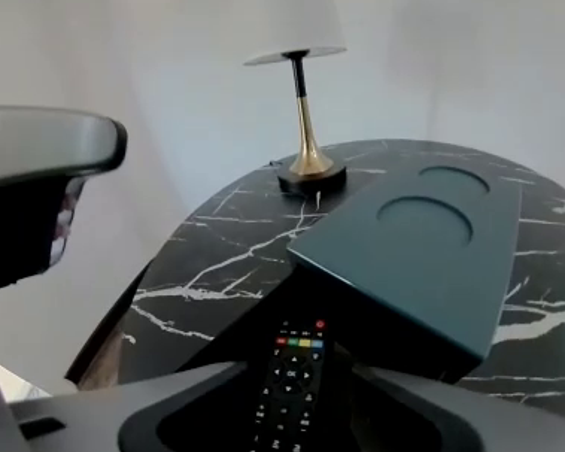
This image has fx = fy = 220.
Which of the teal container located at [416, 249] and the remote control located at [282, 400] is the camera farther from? the teal container
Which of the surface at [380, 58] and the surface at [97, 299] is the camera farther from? the surface at [97, 299]
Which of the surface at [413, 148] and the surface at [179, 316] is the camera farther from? the surface at [413, 148]
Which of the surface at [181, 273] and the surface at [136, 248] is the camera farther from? the surface at [136, 248]
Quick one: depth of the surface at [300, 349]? ~0.147 meters
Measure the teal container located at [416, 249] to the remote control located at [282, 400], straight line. ~0.138 meters
